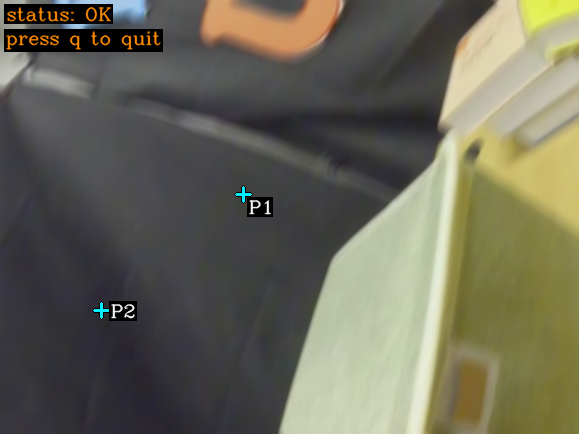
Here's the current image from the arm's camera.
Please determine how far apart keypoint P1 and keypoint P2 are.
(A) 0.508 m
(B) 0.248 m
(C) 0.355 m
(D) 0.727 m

(A) 0.508 m

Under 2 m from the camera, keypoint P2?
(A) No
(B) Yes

(B) Yes

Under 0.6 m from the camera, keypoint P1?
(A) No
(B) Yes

(A) No

